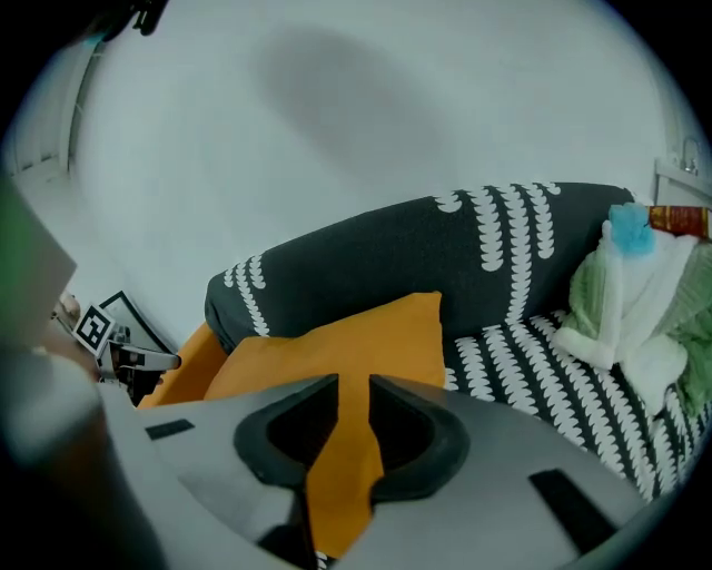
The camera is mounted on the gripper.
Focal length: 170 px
[request] i need the depth for the spot at column 324, row 229
[centimetres] Format: JSON
[reply] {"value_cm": 34}
[request] Looking at this photo, what's the depth of the spot at column 327, row 261, in centimetres? Format: JSON
[reply] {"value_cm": 34}
[request] Please report the distance between the lens and the spot at column 309, row 302. [centimetres] Format: JSON
[reply] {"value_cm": 37}
[request] Which is closest to the camera between the spot at column 253, row 190 and the spot at column 407, row 176? Format: JSON
[reply] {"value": "spot at column 407, row 176"}
[request] Estimate, in the real 3D scene, the distance from the spot at column 327, row 261 to the spot at column 324, row 229. [centimetres] Format: JSON
[reply] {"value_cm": 7}
[request] What distance separates the spot at column 264, row 267 from the camera, in centimetres? Format: JSON
[reply] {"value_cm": 38}
[request] Estimate the distance from the camera to the spot at column 290, row 243. [centimetres] Format: JSON
[reply] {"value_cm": 36}
